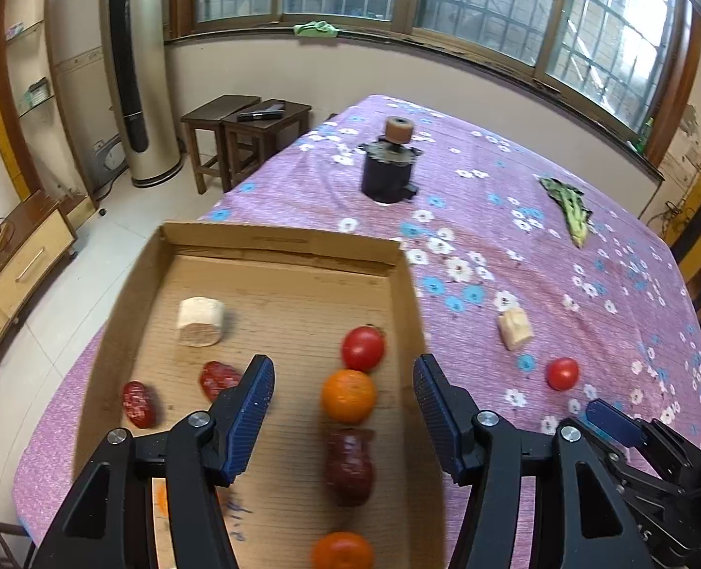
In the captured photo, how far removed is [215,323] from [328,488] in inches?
4.76

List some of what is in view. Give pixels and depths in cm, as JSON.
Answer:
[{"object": "pale cut chunk", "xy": [200, 322], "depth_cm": 16.9}, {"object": "orange", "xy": [348, 397], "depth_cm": 16.4}, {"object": "large dark red date", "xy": [350, 467], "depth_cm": 13.9}, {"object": "tomato", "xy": [363, 348], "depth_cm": 18.7}, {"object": "shallow cardboard tray", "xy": [280, 244], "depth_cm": 23.0}, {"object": "dark cylindrical pot", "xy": [388, 172], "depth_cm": 30.2}]

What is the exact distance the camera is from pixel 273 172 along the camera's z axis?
332 millimetres

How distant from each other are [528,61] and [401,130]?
1247 millimetres

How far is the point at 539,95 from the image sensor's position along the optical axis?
2.784 ft

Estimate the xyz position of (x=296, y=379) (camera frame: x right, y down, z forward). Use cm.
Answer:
(-3.5, 6.3, 18.9)

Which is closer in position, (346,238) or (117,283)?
(346,238)

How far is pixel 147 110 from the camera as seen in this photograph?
1147 millimetres

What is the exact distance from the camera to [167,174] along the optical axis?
4.943 feet

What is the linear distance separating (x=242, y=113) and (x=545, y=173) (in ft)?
3.892

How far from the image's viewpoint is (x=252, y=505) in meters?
0.132

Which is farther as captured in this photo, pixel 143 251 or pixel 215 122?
pixel 215 122

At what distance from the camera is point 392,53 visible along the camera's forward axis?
96.1 cm

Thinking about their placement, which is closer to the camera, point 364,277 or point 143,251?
point 143,251

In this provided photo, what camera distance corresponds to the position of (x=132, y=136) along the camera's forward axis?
3.944ft

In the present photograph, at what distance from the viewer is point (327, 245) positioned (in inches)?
9.15

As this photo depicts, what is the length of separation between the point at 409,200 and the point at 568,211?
0.926 ft

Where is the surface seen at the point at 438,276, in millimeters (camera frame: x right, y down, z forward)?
(83, -8, 272)
